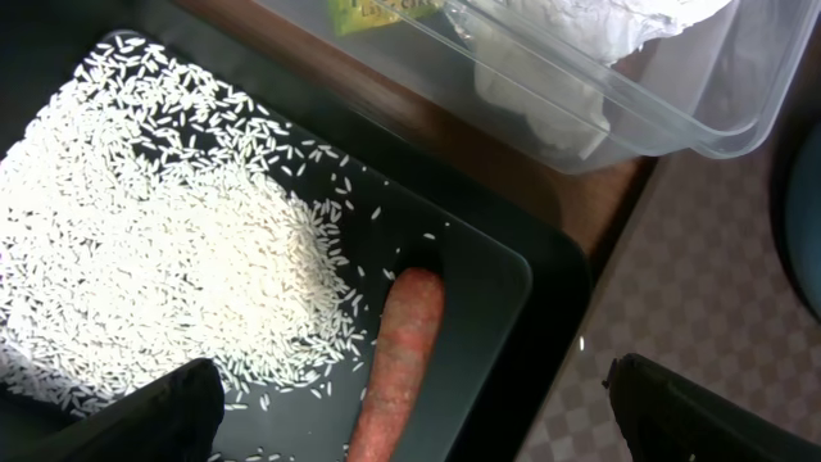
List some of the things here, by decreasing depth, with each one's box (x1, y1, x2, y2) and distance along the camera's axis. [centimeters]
black tray: [0, 0, 589, 461], 22.3 cm
reddish-brown sausage: [348, 268, 445, 462], 18.7 cm
clear plastic container: [258, 0, 821, 173], 17.1 cm

